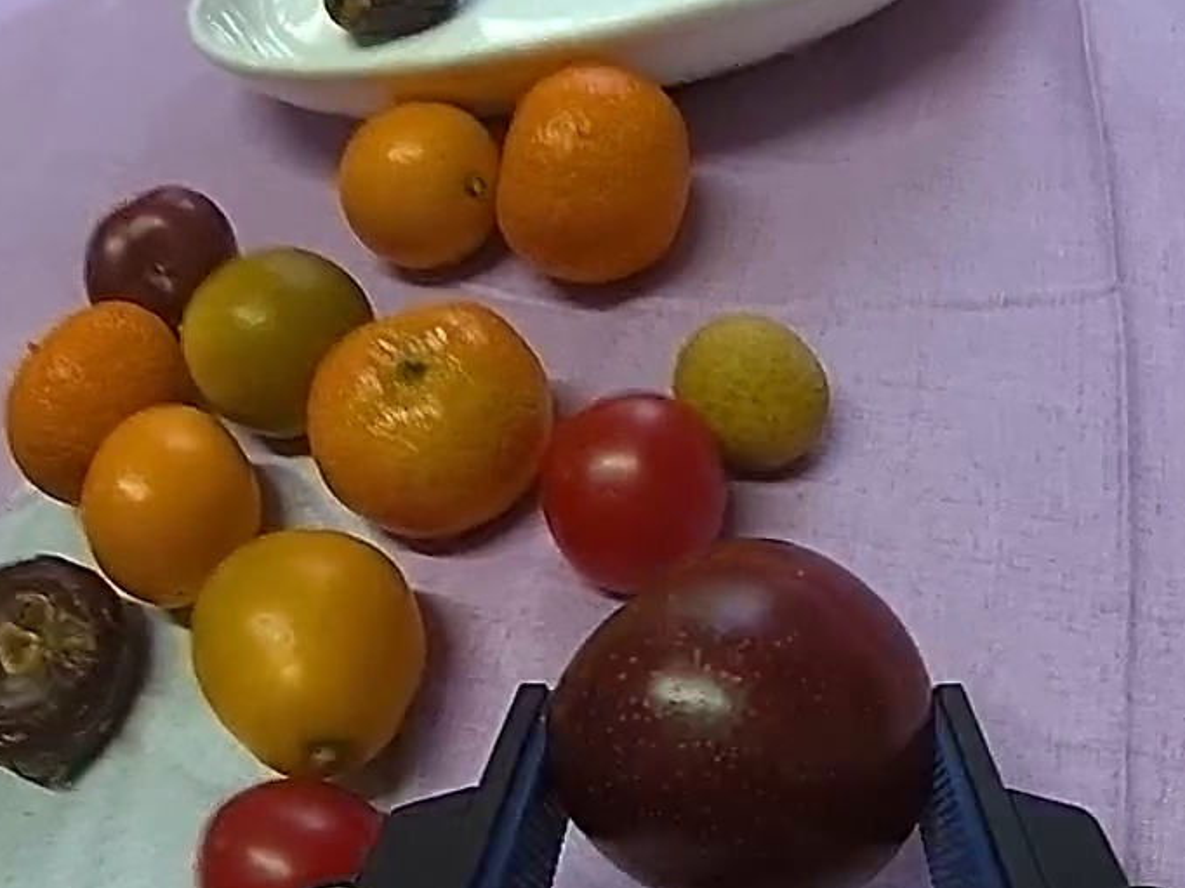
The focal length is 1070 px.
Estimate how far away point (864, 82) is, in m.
0.261
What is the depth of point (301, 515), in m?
0.195
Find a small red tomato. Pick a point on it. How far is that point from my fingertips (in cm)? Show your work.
Where the fingertips would meet: at (753, 738), depth ≈ 12.9 cm
Small red tomato: at (636, 487), depth ≈ 16.2 cm
Forward = object depth - fingertip depth = 16.2 - 12.9 = 3.3 cm
Right of the fingertips ≈ -1.8 cm
Down from the fingertips ≈ -3.0 cm
Total distance = sqrt(forward^2 + right^2 + down^2) = sqrt(3.3^2 + (-1.8)^2 + (-3.0)^2) = 4.8 cm
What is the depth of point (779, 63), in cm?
27.2
